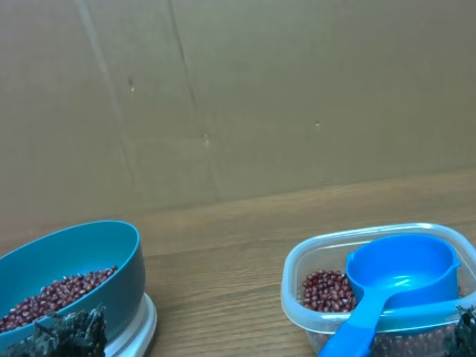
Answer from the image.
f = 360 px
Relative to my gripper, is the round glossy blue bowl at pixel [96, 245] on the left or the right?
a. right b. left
b. left
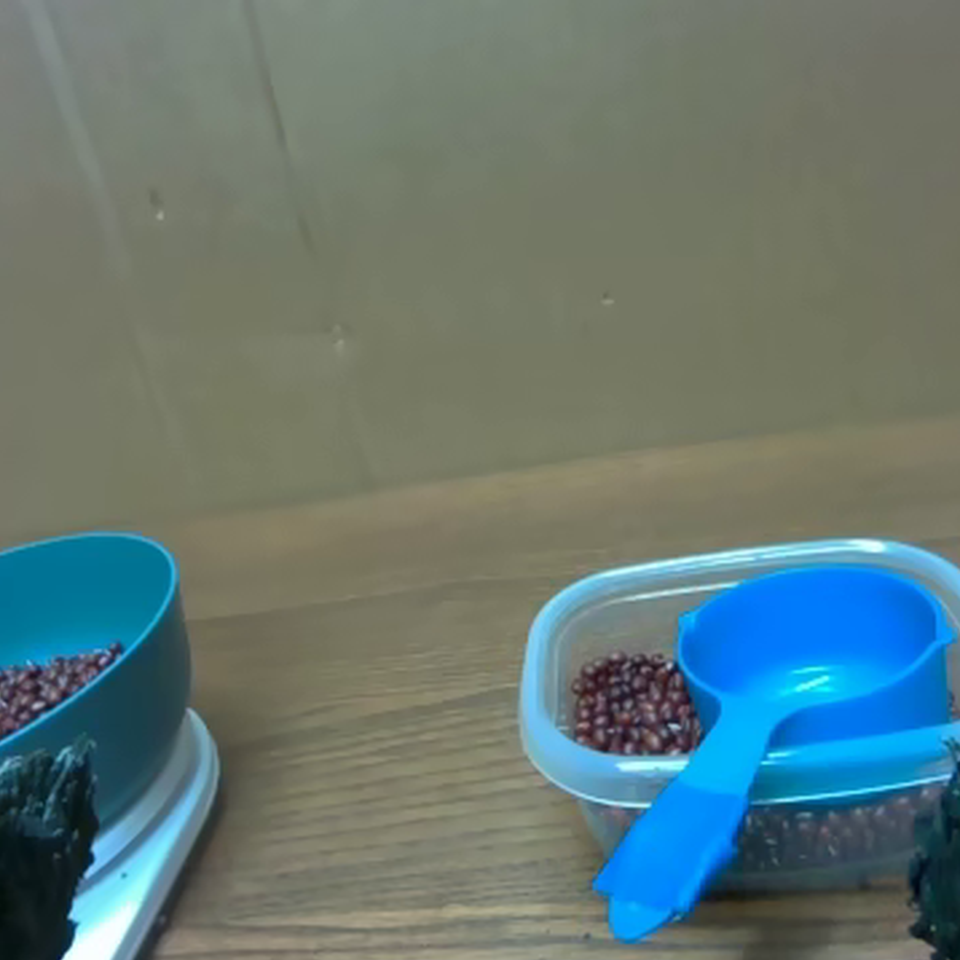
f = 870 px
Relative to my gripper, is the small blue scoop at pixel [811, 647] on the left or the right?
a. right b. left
a. right
